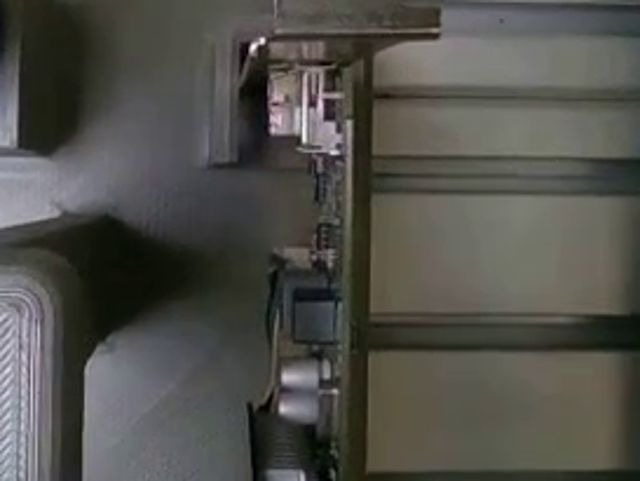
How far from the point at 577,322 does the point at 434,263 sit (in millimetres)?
40

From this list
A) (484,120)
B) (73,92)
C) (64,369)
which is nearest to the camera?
(64,369)

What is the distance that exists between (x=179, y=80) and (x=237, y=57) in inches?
1.69

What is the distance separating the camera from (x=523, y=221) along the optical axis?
24.1 centimetres

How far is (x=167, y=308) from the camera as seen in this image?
22.3 centimetres

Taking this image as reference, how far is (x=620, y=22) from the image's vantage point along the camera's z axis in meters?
0.242

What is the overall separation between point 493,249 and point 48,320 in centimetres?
17.2

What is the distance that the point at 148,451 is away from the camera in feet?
0.734

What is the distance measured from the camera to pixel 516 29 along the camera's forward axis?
238 mm

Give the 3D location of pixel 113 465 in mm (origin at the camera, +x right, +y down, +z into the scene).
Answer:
(-50, 54, 222)

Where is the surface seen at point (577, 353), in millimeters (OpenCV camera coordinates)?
(65, 28, 244)

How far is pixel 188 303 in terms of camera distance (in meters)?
0.224

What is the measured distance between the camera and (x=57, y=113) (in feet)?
0.696

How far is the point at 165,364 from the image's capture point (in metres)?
0.224

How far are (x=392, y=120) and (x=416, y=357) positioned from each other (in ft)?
0.197

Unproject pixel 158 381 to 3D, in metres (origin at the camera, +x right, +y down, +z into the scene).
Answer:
(-0.039, 0.034, 0.223)

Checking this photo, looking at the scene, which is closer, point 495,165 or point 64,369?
point 64,369

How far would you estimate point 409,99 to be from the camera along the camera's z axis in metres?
0.236

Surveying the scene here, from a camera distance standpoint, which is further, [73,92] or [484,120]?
[484,120]

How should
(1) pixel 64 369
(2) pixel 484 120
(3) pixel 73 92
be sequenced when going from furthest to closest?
(2) pixel 484 120 > (3) pixel 73 92 > (1) pixel 64 369

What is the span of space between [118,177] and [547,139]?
109 mm
